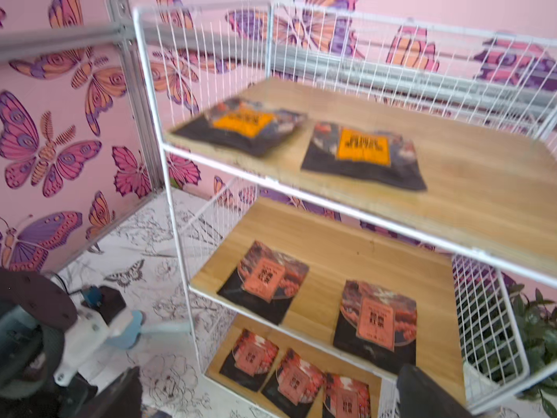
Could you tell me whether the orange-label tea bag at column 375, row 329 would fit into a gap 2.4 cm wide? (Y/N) N
